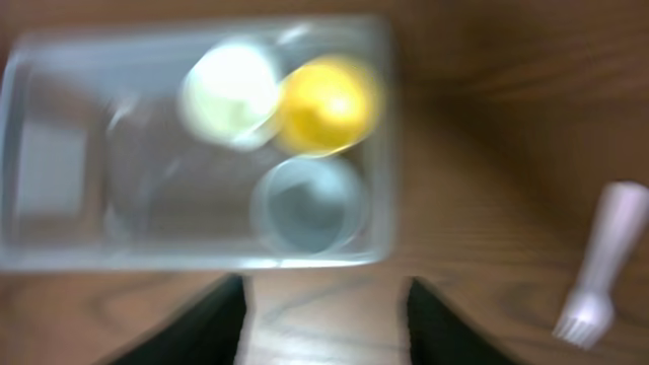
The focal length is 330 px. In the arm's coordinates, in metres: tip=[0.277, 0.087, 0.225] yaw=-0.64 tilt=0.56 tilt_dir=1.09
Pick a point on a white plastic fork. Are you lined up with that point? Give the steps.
White plastic fork: at (603, 265)
Spot straight below the gripper: (346, 245)
Gap right in the image ≈ 0.240 m
Gap up in the image ≈ -0.016 m
Image right, in the arm's axes = (cos(yaw), sin(yaw)) = (cos(-0.64), sin(-0.64)) = (0.802, -0.597)
Image up, in the arm's axes = (-sin(yaw), cos(yaw)) = (0.597, 0.802)
Move = gap right × image right + gap up × image up = 0.240 × (0.802, -0.597) + (-0.016) × (0.597, 0.802) = (0.183, -0.156) m
New position = tip + move = (0.277, 0.087) + (0.183, -0.156) = (0.460, -0.069) m
Distance to move = √(0.183² + (-0.156)²) = 0.240 m
Lined up (within 0.02 m)? 0.240 ≥ 0.02, so no
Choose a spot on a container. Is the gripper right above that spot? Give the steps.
Container: at (61, 161)
Spot straight below the gripper: (346, 245)
Gap right in the image ≈ -0.326 m
Gap up in the image ≈ 0.090 m
Image right, in the arm's axes = (cos(yaw), sin(yaw)) = (cos(-0.64), sin(-0.64)) = (0.802, -0.597)
Image up, in the arm's axes = (-sin(yaw), cos(yaw)) = (0.597, 0.802)
Move = gap right × image right + gap up × image up = -0.326 × (0.802, -0.597) + 0.090 × (0.597, 0.802) = (-0.208, 0.267) m
New position = tip + move = (0.277, 0.087) + (-0.208, 0.267) = (0.069, 0.354) m
Distance to move = √((-0.208)² + 0.267²) = 0.338 m
Lined up (within 0.02 m)? 0.338 ≥ 0.02, so no
